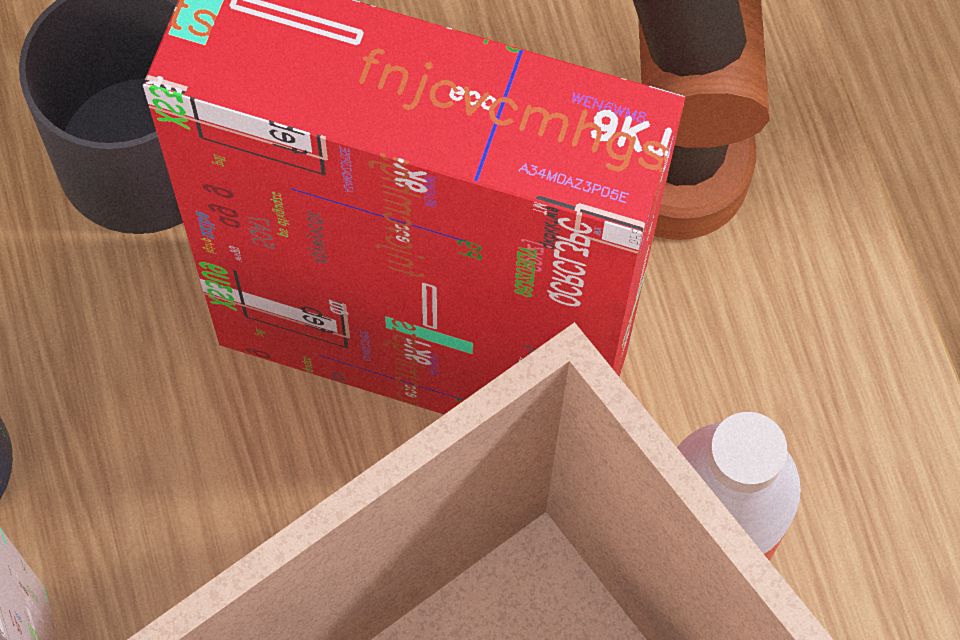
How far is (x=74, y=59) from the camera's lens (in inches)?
41.97

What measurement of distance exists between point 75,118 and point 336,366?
197mm

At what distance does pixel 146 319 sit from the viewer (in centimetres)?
107.0

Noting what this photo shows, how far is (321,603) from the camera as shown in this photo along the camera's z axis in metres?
0.890

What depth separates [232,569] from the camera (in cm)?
80.1

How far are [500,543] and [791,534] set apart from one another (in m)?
0.140

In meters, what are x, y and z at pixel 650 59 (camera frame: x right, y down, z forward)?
(0.076, -0.116, 0.968)

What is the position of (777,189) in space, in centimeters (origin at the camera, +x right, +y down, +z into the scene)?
(15.1, -6.6, 109.9)

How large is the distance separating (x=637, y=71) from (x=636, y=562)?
298 millimetres

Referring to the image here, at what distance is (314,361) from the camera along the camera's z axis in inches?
40.97

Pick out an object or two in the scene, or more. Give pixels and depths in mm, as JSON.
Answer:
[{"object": "mug", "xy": [104, 103], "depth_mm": 1107}]

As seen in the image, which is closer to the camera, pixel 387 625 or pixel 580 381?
pixel 580 381

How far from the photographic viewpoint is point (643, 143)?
2.602ft

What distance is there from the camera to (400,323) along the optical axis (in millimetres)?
952

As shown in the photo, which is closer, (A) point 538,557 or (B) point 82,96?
(A) point 538,557

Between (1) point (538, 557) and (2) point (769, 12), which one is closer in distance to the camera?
(1) point (538, 557)

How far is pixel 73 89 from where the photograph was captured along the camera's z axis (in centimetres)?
108.7

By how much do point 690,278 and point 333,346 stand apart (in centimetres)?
19.0
